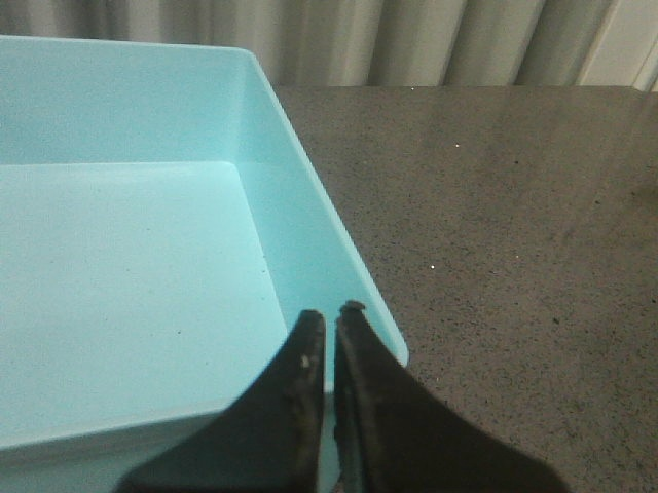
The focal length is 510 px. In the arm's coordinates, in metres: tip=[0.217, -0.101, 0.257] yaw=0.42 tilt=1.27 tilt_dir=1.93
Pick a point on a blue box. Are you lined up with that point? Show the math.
Blue box: at (134, 277)
Going straight down, the gripper lands: below the picture
Error right in the picture ~ -0.092 m
Error up in the picture ~ 0.159 m
Picture right, in the arm's axes = (cos(yaw), sin(yaw)) = (cos(0.42), sin(0.42)) = (0.913, 0.408)
Picture up, in the arm's axes = (-sin(yaw), cos(yaw)) = (-0.408, 0.913)
Move = error right * picture right + error up * picture up = -0.092 * (0.913, 0.408) + 0.159 * (-0.408, 0.913) = (-0.149, 0.108) m
Target = tip + move = (0.217, -0.101) + (-0.149, 0.108) = (0.068, 0.007) m
Distance to move = sqrt((-0.149)**2 + 0.108**2) = 0.184 m
Lined up (within 0.02 m)? 0.184 >= 0.02, so no
